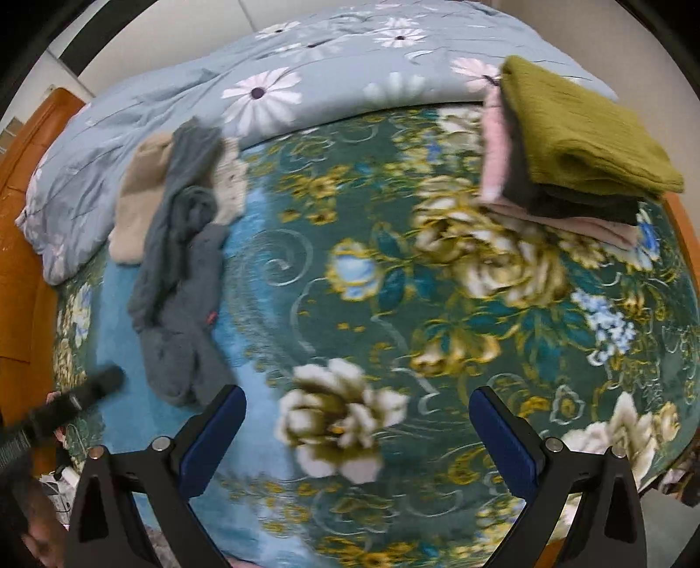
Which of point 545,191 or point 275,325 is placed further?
point 275,325

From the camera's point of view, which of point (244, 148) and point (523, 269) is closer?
point (523, 269)

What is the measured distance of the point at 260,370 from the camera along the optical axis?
0.38 m

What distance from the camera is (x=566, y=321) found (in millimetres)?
301

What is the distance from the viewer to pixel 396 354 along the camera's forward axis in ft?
1.14

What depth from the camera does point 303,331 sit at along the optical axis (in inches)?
14.90

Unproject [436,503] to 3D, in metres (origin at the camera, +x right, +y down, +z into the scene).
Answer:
(0.114, 0.276, 0.284)

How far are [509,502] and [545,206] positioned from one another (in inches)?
16.72

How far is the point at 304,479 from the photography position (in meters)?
0.33

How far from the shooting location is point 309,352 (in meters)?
0.37

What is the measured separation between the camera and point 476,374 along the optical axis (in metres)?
0.32

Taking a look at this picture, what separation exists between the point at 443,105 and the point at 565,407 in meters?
0.58

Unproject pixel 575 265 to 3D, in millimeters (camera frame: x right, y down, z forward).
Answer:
(347, -59, 312)

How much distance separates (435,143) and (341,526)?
0.65 m

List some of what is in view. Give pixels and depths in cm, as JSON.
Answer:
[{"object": "flowery green bed blanket", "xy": [437, 306], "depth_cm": 34.9}]

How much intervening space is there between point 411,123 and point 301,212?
0.28 meters

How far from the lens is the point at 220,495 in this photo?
0.35m
